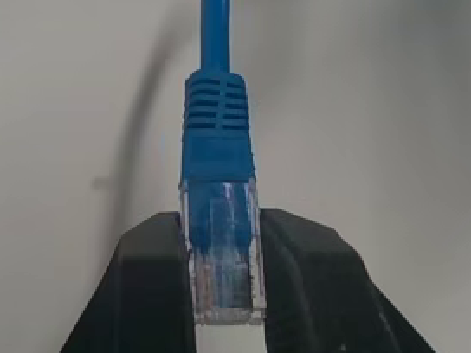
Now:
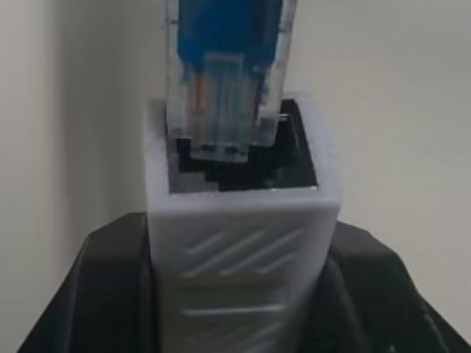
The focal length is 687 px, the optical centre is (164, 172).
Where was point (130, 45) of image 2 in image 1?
hidden
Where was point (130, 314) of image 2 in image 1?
on the gripper
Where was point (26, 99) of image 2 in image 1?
[164, 159]
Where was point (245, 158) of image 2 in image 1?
moved
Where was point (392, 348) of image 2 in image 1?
on the gripper
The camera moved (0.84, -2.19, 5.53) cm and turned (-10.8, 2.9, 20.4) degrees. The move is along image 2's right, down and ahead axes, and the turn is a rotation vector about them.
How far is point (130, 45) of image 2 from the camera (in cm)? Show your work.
Same point in image 1: hidden, so can't triangulate
Estimated depth ≈ 13.2 cm
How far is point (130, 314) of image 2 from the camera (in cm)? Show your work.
Same point in image 1: it moves with the camera, so can't triangulate
Estimated depth ≈ 7.0 cm
